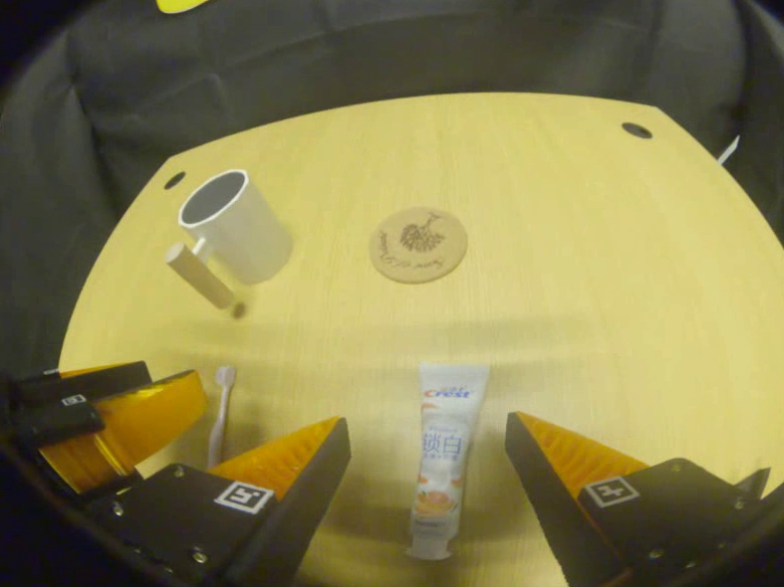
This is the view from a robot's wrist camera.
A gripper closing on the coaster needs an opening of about 93 mm.
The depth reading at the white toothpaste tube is 201 mm.
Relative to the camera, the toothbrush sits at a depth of 228 mm.
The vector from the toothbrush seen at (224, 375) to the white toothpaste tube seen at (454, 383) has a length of 197 mm.
